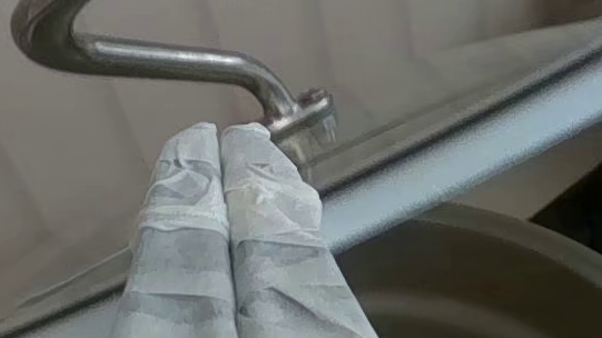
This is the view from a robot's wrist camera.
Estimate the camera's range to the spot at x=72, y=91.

That's 383 millimetres.

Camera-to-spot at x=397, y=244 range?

That's 425 millimetres.

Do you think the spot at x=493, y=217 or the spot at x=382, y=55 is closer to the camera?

The spot at x=493, y=217 is nearer.

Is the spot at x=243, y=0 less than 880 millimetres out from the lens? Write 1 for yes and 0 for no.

1

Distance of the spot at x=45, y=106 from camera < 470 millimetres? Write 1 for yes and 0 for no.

1

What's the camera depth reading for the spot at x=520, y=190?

Looks like 581 millimetres.

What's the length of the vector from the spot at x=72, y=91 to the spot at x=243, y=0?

Just about 116 millimetres.

